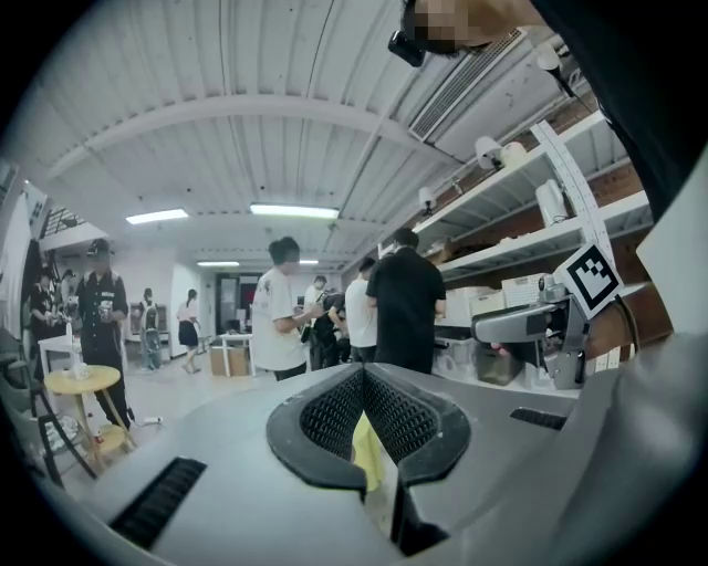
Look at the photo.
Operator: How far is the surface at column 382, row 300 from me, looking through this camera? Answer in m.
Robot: 1.086 metres.
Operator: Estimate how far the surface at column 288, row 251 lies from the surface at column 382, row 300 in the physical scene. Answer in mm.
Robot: 745 millimetres.
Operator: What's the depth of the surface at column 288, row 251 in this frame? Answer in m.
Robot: 1.143 metres.
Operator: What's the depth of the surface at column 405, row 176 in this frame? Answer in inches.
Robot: 84.1 inches.
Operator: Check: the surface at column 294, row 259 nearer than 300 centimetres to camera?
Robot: Yes.
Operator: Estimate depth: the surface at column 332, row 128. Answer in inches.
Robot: 53.6 inches.
